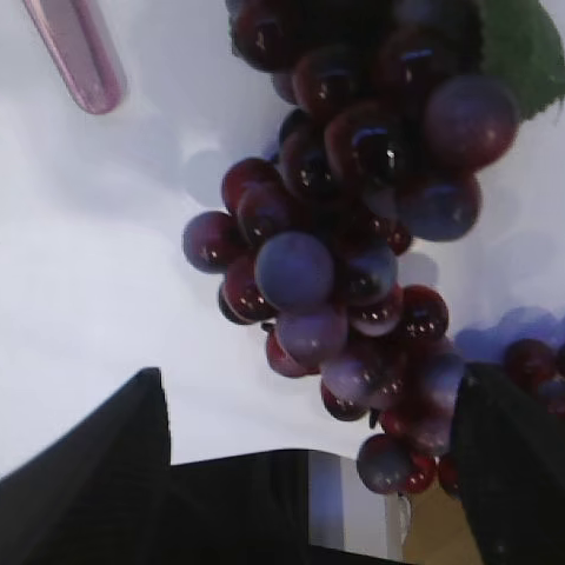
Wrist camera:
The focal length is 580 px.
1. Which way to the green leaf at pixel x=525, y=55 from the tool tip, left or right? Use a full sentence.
Relative to my fingers, the green leaf at pixel x=525, y=55 is on my right.
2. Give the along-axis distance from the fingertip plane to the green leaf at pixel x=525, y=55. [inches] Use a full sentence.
Looking down the gripper's axis, the fingertips are behind the green leaf at pixel x=525, y=55 by 1.1 in.
